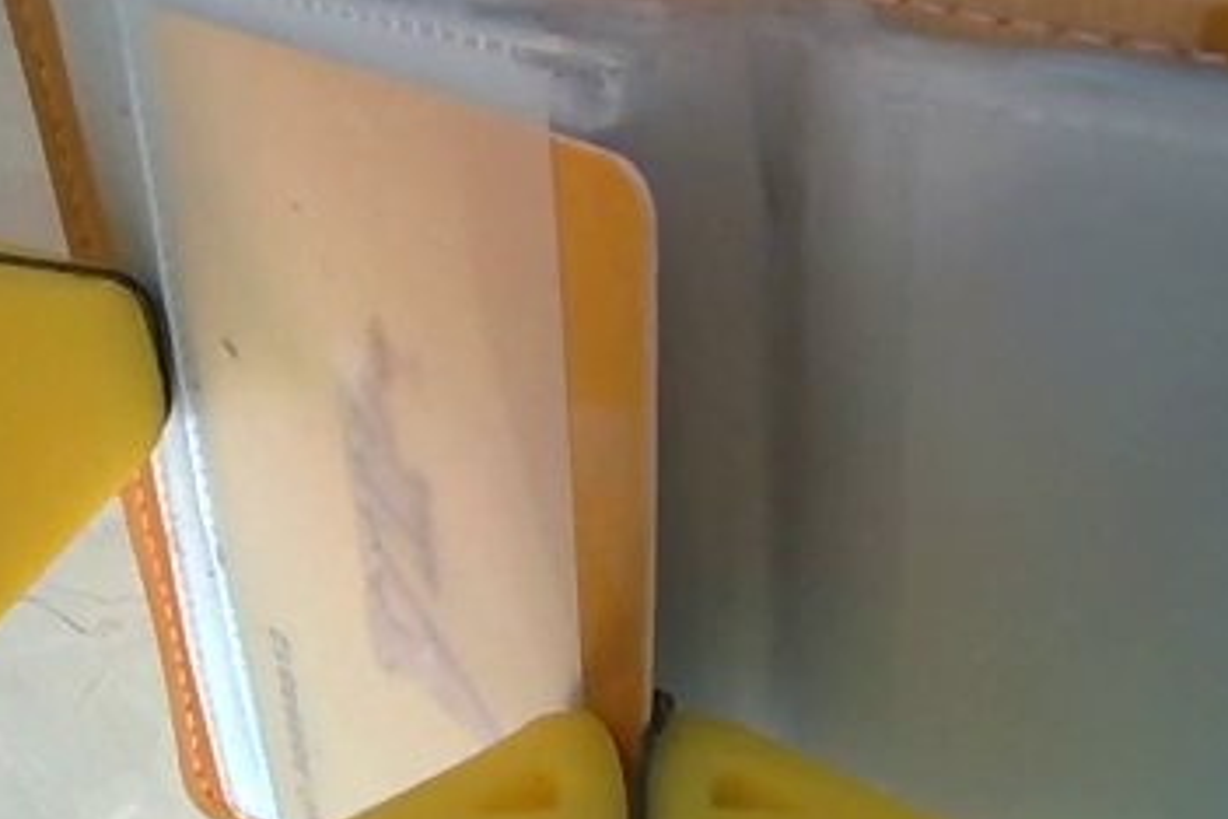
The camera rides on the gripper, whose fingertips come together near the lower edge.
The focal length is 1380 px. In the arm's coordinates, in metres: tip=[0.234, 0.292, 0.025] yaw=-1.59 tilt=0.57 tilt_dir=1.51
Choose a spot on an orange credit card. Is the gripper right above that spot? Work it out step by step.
Orange credit card: pixel (607, 414)
Where the gripper would land: (729, 686)
Gap right in the image: about -0.005 m
Gap up in the image: about 0.026 m
Image right, in the arm's axes = (cos(yaw), sin(yaw)) = (cos(-1.59), sin(-1.59)) = (-0.019, -1.000)
Image up, in the arm's axes = (-sin(yaw), cos(yaw)) = (1.000, -0.019)
Move = gap right * image right + gap up * image up = -0.005 * (-0.019, -1.000) + 0.026 * (1.000, -0.019) = (0.026, 0.005) m
New position = tip + move = (0.234, 0.292) + (0.026, 0.005) = (0.260, 0.297) m
Distance to move = sqrt(0.026^2 + 0.005^2) = 0.026 m
Lined up (within 0.02 m)? 0.026 >= 0.02, so no
